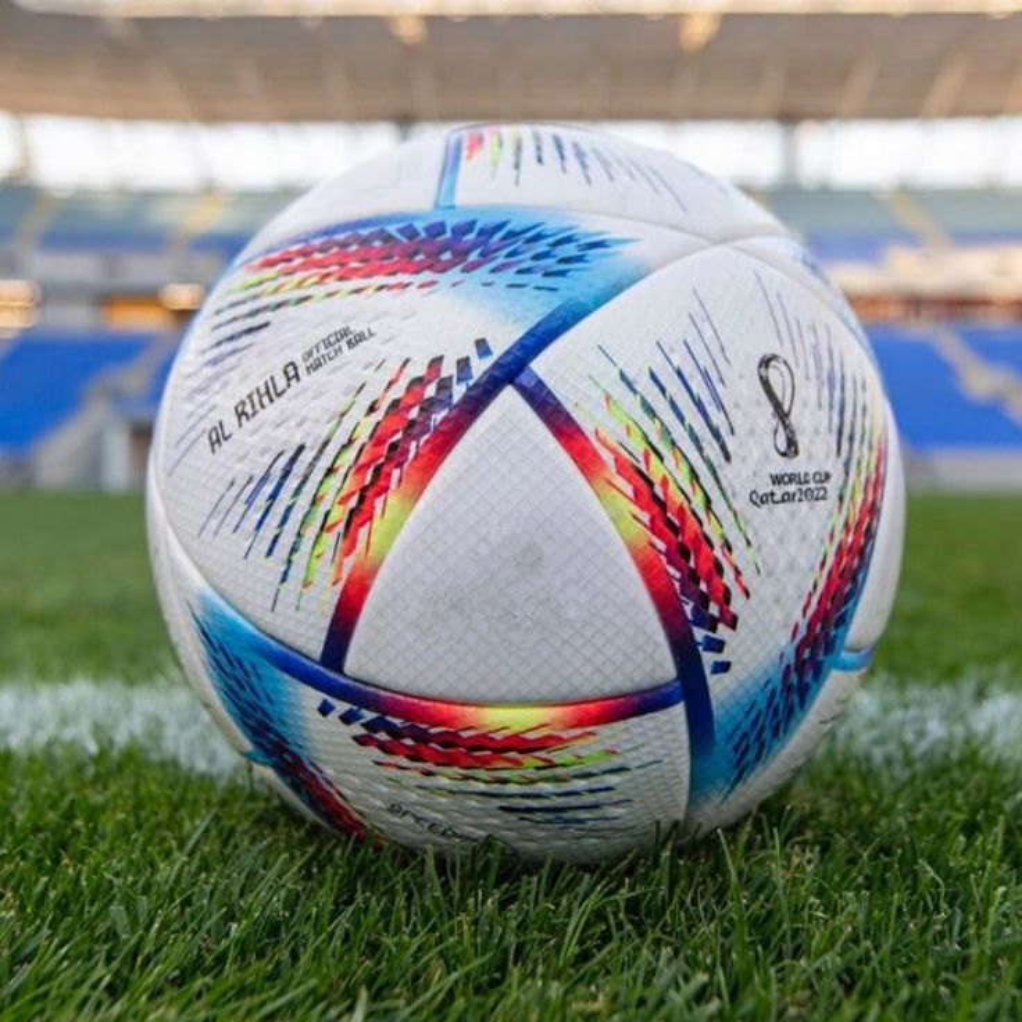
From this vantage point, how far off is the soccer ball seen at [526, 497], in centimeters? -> 49.4 cm
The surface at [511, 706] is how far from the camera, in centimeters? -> 50.0 cm
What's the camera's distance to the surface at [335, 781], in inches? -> 21.0 in
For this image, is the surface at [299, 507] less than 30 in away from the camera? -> yes
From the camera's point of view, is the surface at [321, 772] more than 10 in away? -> yes
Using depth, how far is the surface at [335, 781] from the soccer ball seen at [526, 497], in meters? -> 0.111 m
